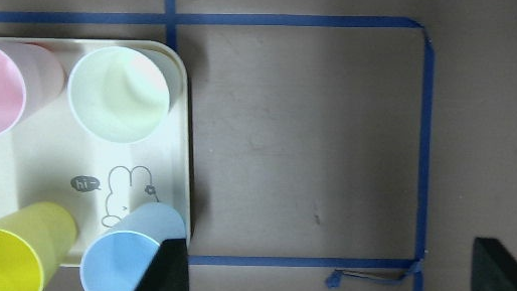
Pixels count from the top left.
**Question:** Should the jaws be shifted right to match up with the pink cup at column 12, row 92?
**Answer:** No.

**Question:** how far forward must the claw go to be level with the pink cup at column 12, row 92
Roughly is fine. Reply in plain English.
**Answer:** Close to 0.27 m.

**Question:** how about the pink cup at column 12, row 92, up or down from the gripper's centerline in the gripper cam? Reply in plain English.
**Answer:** That's a move up.

